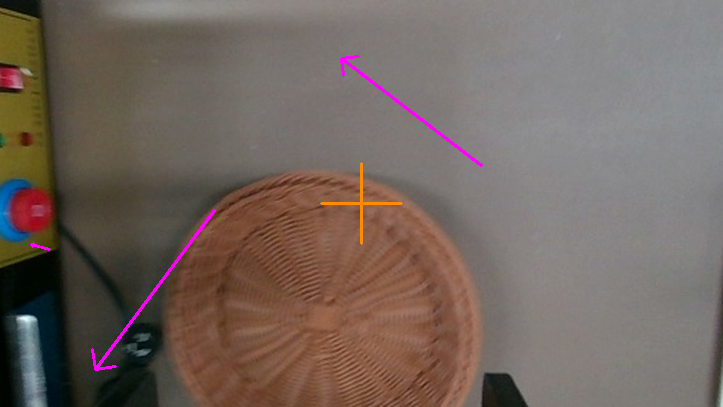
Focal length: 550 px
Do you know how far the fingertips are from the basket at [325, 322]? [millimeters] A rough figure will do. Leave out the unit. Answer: 386
